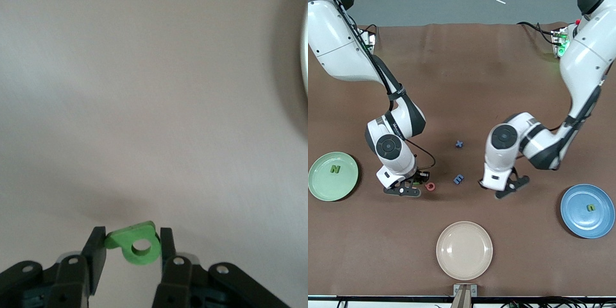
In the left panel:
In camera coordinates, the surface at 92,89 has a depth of 0.20 m.
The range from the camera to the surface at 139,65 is 0.20 m.
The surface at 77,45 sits 0.19 m from the camera.
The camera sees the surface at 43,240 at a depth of 0.20 m.
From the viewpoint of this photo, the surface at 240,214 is 0.20 m away.
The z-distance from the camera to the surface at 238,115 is 0.20 m.
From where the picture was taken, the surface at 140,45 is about 0.20 m away.
